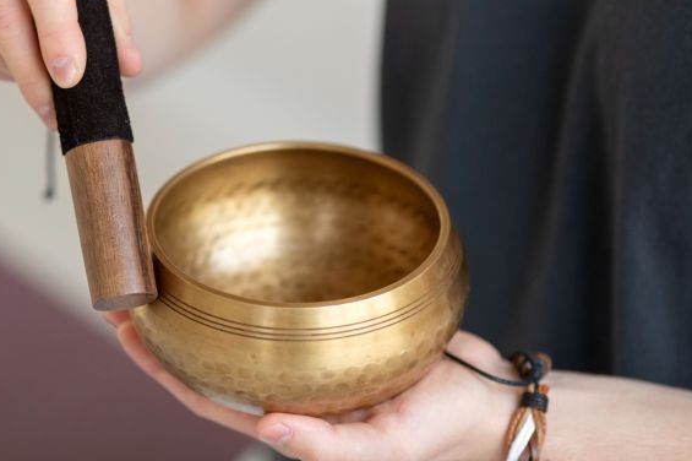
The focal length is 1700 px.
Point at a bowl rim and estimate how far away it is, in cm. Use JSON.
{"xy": [312, 148], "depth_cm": 71.4}
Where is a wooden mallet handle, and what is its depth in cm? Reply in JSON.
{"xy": [105, 169], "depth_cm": 62.6}
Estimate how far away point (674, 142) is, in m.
0.69
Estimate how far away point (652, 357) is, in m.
0.74
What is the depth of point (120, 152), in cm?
63.0
